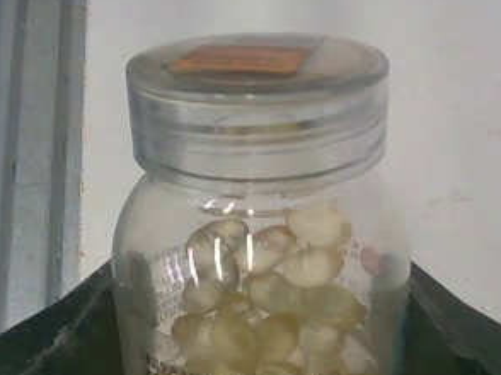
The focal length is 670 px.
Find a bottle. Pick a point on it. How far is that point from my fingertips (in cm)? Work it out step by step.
Where the fingertips would meet: pixel (265, 265), depth ≈ 14.9 cm
Bottle: pixel (259, 263), depth ≈ 9.3 cm
Ahead = object depth − fingertip depth = 9.3 − 14.9 = -5.6 cm
Right of the fingertips ≈ 0.0 cm
Down from the fingertips ≈ -0.7 cm
Total distance = √(ahead² + right² + down²) = √((-5.6)² + 0.0² + (-0.7)²) = 5.6 cm
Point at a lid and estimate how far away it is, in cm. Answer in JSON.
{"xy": [266, 113], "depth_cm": 8.6}
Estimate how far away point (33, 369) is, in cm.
8.2
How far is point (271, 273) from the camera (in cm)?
9.3
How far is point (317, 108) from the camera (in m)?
0.087
